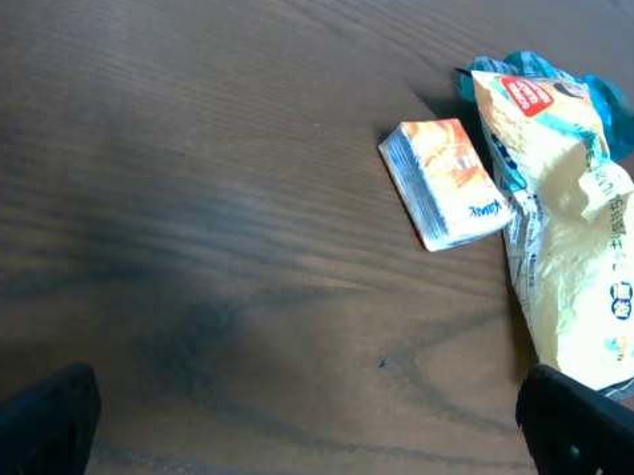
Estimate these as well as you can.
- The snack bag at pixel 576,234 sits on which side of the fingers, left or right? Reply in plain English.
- Going by the photo, right.
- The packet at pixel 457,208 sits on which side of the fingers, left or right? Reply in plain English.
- Going by the photo, right.
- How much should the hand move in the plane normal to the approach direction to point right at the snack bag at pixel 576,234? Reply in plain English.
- It's 15.3 centimetres right and 3.3 centimetres down.
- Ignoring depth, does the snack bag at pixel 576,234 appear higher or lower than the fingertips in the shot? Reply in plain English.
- In the shot, the snack bag at pixel 576,234 appears higher than the fingertips.
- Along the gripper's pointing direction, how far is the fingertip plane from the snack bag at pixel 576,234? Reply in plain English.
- Still 14.7 centimetres.
